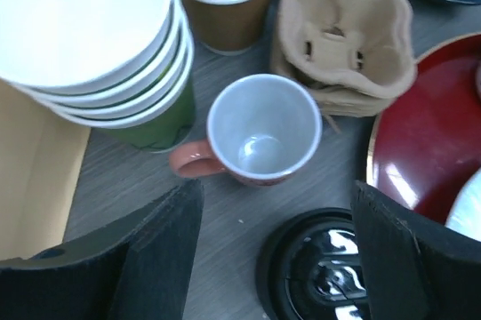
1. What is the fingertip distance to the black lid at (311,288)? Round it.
3 in
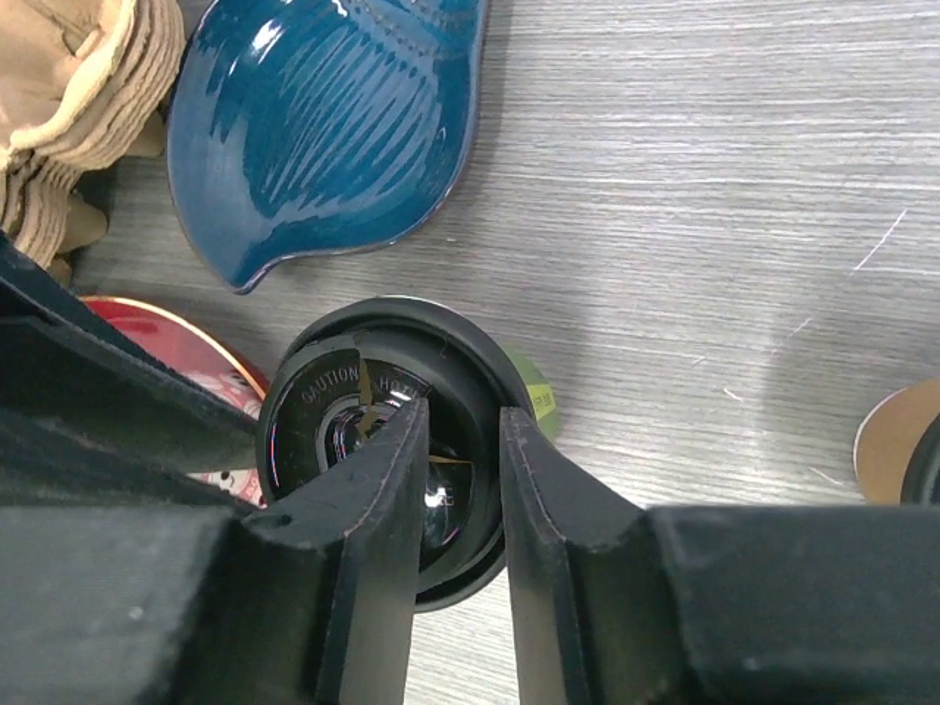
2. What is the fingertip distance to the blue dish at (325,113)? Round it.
8 in
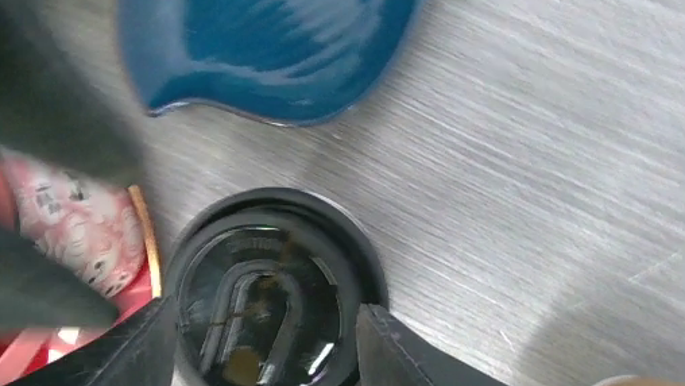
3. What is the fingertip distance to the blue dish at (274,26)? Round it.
8 in
